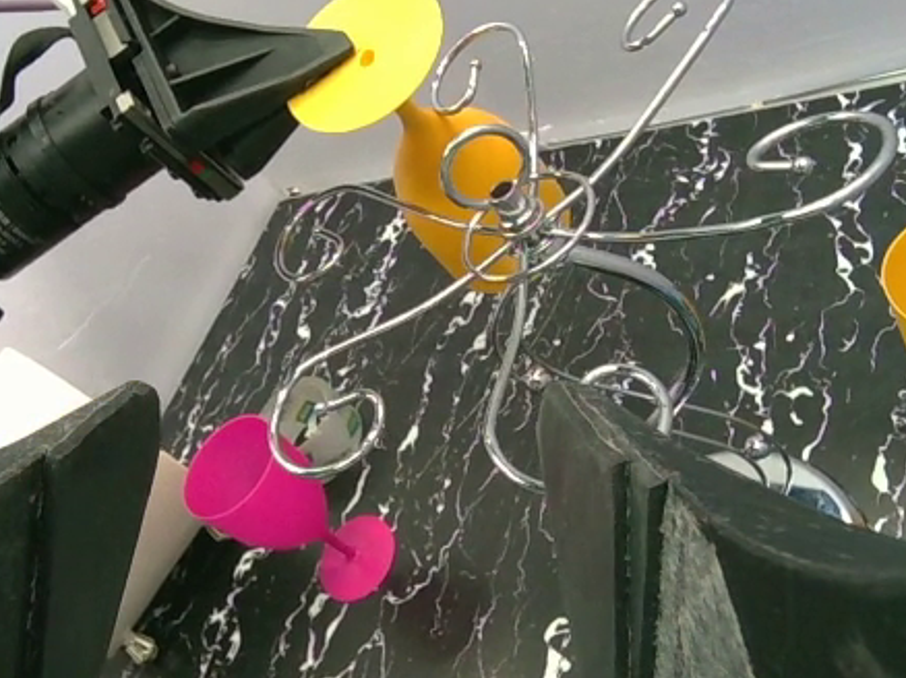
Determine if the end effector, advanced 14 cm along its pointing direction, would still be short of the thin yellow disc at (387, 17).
Yes.

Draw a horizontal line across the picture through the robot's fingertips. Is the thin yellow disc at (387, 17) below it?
No.

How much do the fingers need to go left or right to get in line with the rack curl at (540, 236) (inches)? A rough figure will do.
3 in to the right.

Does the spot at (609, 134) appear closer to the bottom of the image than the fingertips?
No.

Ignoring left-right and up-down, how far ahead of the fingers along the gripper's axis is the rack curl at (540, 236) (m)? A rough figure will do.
0.14 m.

